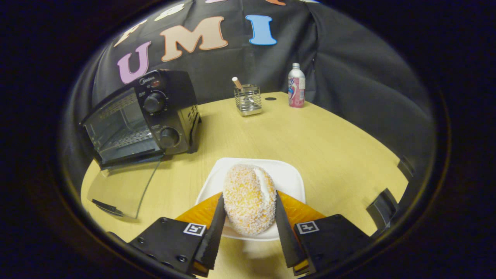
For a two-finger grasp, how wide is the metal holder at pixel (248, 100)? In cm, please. Just about 8.2 cm.
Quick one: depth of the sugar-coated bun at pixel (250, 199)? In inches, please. The sugar-coated bun at pixel (250, 199) sits about 4.1 in away.
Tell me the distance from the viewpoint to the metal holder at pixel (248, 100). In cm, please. 37.4 cm.
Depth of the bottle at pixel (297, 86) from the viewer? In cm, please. Roughly 37.0 cm.
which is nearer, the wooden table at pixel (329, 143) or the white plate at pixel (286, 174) The white plate is in front.
